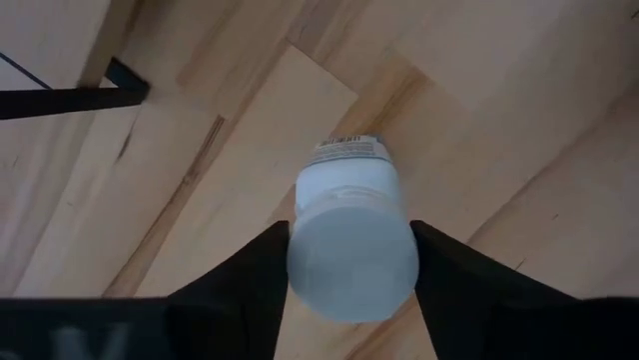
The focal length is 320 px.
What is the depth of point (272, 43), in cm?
15.7
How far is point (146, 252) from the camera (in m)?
0.20
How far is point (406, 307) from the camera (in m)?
0.19
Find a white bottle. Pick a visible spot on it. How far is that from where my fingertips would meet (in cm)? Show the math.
Where the fingertips would meet: at (351, 239), depth ≈ 11.0 cm
White bottle: at (353, 260), depth ≈ 8.9 cm
Forward = object depth − fingertip depth = 8.9 − 11.0 = -2.1 cm
Right of the fingertips ≈ -0.1 cm
Down from the fingertips ≈ 0.2 cm
Straight-line distance = √(forward² + right² + down²) = √((-2.1)² + (-0.1)² + 0.2²) = 2.1 cm
